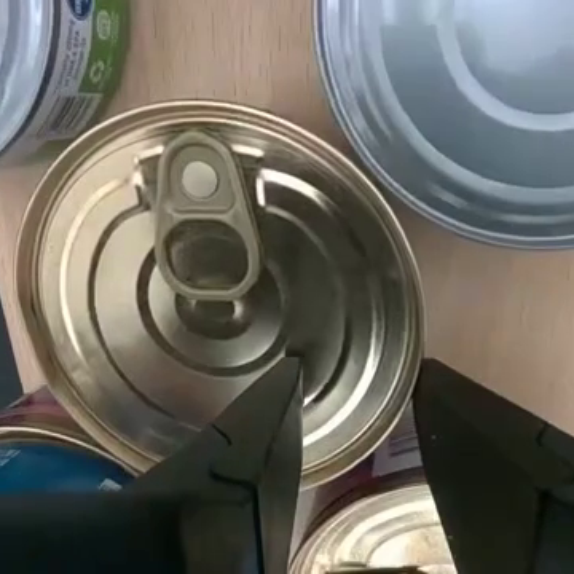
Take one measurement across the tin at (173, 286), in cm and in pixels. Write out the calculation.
Actual size: about 9.3 cm
Opposite edges: (17, 271), (421, 310)
Size in the image = sqrt((421 - 17)^2 + (310 - 271)^2) = 406 px
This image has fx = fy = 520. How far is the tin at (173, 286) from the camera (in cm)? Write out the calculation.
Depth = focal length * actual size / size in the image = 520 * 9.3 / 406 = 11.9 cm
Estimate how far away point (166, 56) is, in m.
0.128
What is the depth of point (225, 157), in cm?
10.1
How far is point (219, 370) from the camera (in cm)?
12.1
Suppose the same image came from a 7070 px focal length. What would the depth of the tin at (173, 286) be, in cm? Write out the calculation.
Depth = focal length * actual size / size in the image = 7070 * 9.3 / 406 = 161.9 cm
